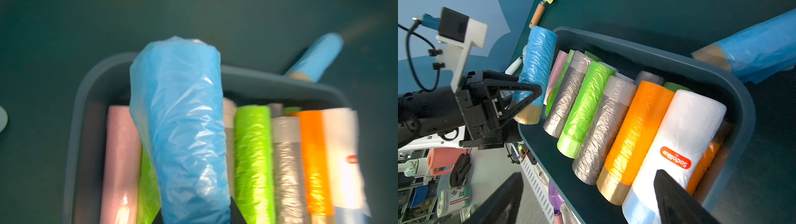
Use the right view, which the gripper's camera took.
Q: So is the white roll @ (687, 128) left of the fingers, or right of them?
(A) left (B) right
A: (B) right
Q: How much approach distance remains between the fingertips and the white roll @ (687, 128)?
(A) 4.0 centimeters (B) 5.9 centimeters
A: (B) 5.9 centimeters
